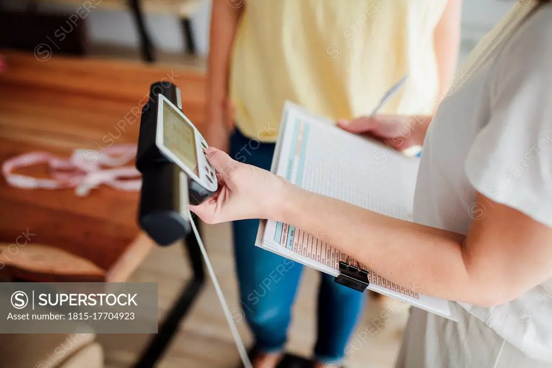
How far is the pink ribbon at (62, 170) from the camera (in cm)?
89.7
